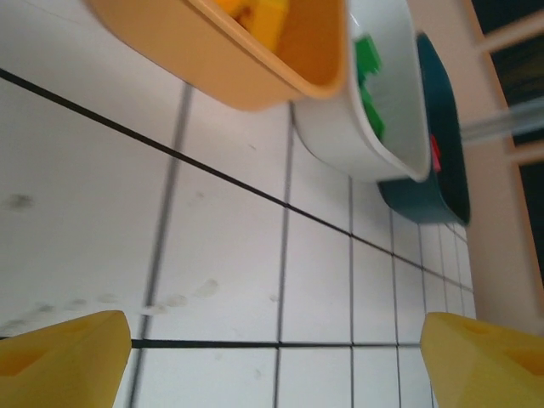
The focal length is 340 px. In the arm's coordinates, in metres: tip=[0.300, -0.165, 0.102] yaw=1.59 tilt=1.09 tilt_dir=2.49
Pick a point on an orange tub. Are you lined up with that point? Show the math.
Orange tub: pixel (189, 37)
Going straight down, the gripper lands at: (117, 321)
Error right in the picture ≈ -0.006 m, after correcting for the viewing angle (in raw pixels, the point is right of the landing spot)
Error up in the picture ≈ 0.128 m
Picture right, in the arm's axes = (cos(yaw), sin(yaw)) = (cos(1.59), sin(1.59)) = (-0.019, 1.000)
Picture up, in the arm's axes = (-sin(yaw), cos(yaw)) = (-1.000, -0.019)
Move = error right × picture right + error up × picture up = -0.006 × (-0.019, 1.000) + 0.128 × (-1.000, -0.019) = (-0.128, -0.008) m
Goal = tip + move = (0.300, -0.165) + (-0.128, -0.008) = (0.172, -0.173) m
Length of the move = √((-0.128)² + (-0.008)²) = 0.128 m
Lined up (within 0.02 m)? 0.128 ≥ 0.02, so no
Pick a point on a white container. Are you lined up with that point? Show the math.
White container: pixel (333, 127)
Going straight down, the gripper lands at: (117, 321)
Error right in the picture ≈ 0.126 m
Error up in the picture ≈ 0.140 m
Picture right, in the arm's axes = (cos(yaw), sin(yaw)) = (cos(1.59), sin(1.59)) = (-0.019, 1.000)
Picture up, in the arm's axes = (-sin(yaw), cos(yaw)) = (-1.000, -0.019)
Move = error right × picture right + error up × picture up = 0.126 × (-0.019, 1.000) + 0.140 × (-1.000, -0.019) = (-0.142, 0.123) m
Goal = tip + move = (0.300, -0.165) + (-0.142, 0.123) = (0.158, -0.042) m
Length of the move = √((-0.142)² + 0.123²) = 0.188 m
Lined up (within 0.02 m)? 0.188 ≥ 0.02, so no
